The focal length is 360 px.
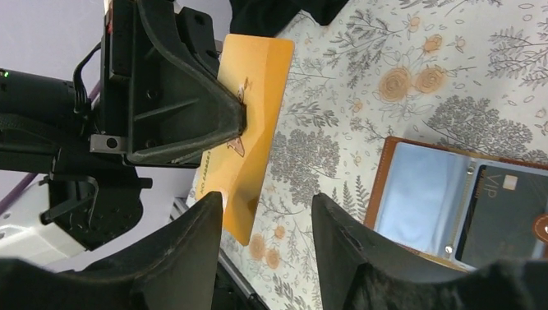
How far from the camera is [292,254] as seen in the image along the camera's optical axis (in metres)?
0.476

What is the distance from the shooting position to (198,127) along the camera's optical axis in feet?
0.568

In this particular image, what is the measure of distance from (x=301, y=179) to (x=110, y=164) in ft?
0.861

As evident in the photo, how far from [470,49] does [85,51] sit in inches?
22.00

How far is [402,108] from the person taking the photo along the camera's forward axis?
0.384 meters

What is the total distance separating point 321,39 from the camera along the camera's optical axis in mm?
504

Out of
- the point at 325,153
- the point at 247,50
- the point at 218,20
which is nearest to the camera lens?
the point at 247,50

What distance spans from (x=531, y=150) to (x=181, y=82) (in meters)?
0.278

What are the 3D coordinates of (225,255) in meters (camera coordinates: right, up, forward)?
(-0.082, -0.170, 0.600)

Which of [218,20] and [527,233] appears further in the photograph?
[218,20]

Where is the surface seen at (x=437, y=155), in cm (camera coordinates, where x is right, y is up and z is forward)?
(14.9, -0.1, 32.6)

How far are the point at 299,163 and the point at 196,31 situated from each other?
302 millimetres

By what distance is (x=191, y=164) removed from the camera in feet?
0.707

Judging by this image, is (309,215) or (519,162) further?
(309,215)

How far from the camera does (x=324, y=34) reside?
19.72 inches

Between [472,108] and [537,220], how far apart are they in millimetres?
117

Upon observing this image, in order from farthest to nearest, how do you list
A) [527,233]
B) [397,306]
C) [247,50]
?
[527,233] → [247,50] → [397,306]

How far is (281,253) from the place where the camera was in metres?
0.493

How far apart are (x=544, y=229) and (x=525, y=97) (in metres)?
0.112

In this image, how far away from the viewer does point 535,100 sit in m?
0.291

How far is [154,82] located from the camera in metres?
0.207

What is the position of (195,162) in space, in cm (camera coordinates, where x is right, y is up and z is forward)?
(-4.6, -0.4, 21.0)

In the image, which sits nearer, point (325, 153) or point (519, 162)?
point (519, 162)
